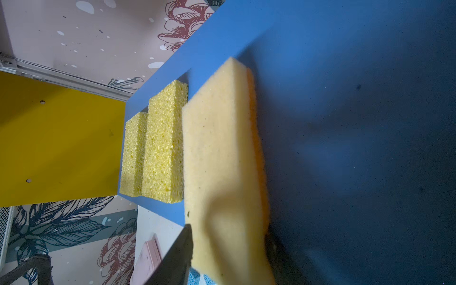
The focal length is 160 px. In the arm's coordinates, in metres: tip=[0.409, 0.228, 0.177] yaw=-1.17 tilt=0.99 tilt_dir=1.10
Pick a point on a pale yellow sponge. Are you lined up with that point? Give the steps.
Pale yellow sponge: at (216, 138)
Where the gripper would land, going straight down: (225, 231)
Offset right in the picture ≈ 0.003 m
Offset up in the picture ≈ 0.051 m
Picture right, in the arm's axes = (cos(yaw), sin(yaw)) = (cos(-1.17), sin(-1.17)) = (0.390, -0.921)
Picture up, in the arm's axes = (-sin(yaw), cos(yaw)) = (0.921, 0.390)
Move = offset right · picture right + offset up · picture up = 0.003 · (0.390, -0.921) + 0.051 · (0.921, 0.390) = (0.048, 0.017) m
Target = tip + move = (0.409, 0.228) + (0.048, 0.017) = (0.457, 0.245) m
Distance to move = √(0.048² + 0.017²) = 0.051 m
Lined up (within 0.02 m)? 0.051 ≥ 0.02, so no
